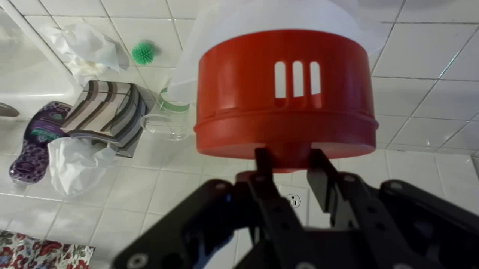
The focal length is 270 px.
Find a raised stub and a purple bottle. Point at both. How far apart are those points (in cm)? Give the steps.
Raised stub: at (289, 164), depth ≈ 15.0 cm
Purple bottle: at (37, 144), depth ≈ 65.6 cm
Gap in the image plane ≈ 51.1 cm
Depth gap = 65.6 − 15.0 = 50.6 cm
Straight-line distance = √(gap in the image plane² + depth gap²) = √(51.1² + 50.6²) = 71.9 cm
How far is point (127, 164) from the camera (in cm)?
72.9
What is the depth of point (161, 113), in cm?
56.2
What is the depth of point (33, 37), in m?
0.530
